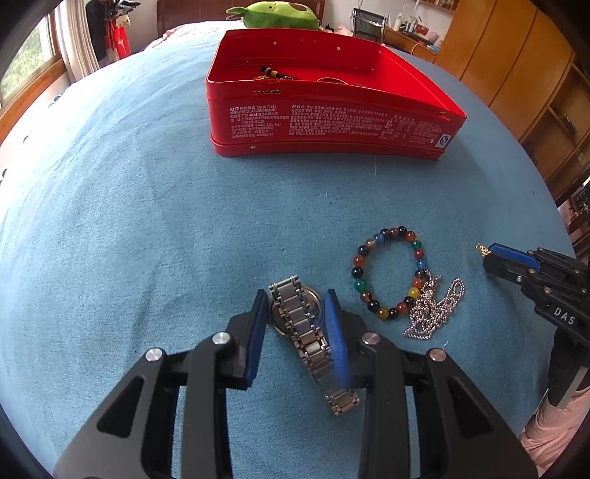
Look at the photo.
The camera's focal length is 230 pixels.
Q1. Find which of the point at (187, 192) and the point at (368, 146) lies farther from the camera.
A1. The point at (368, 146).

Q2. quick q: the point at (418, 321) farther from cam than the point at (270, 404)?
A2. Yes.

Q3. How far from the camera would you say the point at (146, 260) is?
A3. 4.9 inches.

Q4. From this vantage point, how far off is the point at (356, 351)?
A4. 2.8 inches.

